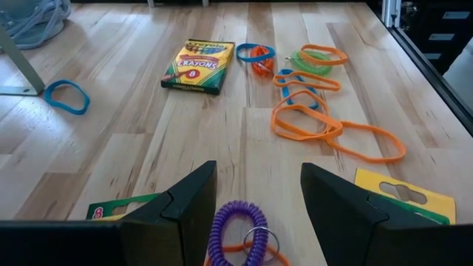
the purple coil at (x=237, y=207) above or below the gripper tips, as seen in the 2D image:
below
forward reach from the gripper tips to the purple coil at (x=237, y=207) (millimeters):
56
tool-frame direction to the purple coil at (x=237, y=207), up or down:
down
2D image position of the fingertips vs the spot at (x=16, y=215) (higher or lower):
higher
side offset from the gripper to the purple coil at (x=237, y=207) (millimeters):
left 11
